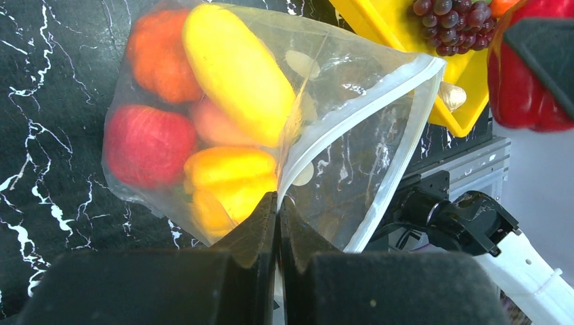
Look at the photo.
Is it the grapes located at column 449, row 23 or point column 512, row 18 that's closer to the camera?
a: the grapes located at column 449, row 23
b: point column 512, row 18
b
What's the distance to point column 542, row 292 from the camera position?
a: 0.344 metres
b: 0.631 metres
a
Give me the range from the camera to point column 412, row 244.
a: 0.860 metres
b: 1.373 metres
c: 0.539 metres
c
